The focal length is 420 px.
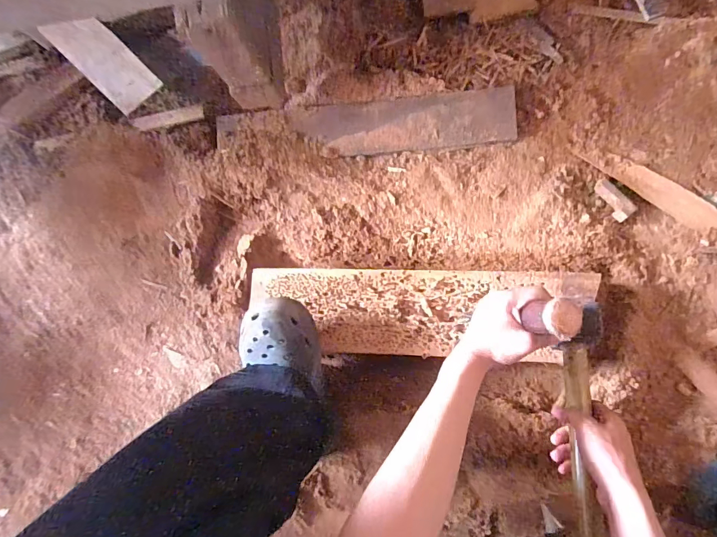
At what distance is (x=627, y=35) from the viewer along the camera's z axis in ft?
2.165

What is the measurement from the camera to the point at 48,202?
0.794 meters

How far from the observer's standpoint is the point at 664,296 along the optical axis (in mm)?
580

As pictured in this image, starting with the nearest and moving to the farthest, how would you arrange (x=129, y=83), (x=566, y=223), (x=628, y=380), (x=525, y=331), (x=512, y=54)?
(x=525, y=331) < (x=628, y=380) < (x=566, y=223) < (x=512, y=54) < (x=129, y=83)

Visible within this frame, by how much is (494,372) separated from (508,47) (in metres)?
0.533

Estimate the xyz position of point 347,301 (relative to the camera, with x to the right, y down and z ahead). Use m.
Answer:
(-0.013, 0.049, 0.609)

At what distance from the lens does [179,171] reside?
29.91 inches

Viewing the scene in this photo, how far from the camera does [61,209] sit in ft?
2.591

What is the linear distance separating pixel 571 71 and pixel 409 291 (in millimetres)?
458

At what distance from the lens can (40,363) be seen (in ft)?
2.525

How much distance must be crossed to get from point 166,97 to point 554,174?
67.4cm

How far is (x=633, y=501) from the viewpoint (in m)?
0.344

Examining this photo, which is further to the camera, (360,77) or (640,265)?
(360,77)

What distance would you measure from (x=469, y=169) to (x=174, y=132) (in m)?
0.507

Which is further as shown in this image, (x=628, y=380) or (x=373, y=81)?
(x=373, y=81)

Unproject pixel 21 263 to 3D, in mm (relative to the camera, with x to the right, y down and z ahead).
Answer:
(-572, -6, 788)

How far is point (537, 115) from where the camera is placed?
0.654m

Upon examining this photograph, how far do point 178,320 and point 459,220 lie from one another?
48.6 cm

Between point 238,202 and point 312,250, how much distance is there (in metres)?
0.142

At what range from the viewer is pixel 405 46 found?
70.8cm

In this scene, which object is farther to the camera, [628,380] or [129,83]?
[129,83]

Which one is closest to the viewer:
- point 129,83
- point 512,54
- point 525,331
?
point 525,331

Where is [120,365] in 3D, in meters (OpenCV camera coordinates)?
(-0.386, 0.161, 0.731)
